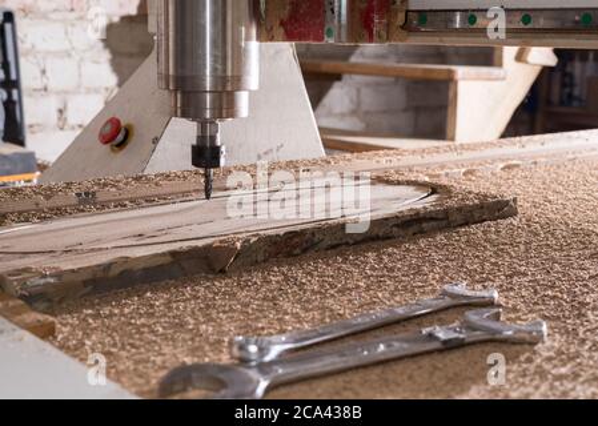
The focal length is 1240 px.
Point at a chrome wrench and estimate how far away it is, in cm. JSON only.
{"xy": [348, 358], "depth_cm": 74.3}
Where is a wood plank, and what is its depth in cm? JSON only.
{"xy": [402, 71], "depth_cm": 244.2}
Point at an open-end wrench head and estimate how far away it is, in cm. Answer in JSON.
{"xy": [213, 382], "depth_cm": 72.0}
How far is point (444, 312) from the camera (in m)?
0.832
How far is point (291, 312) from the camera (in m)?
0.827
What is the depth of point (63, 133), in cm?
246.5
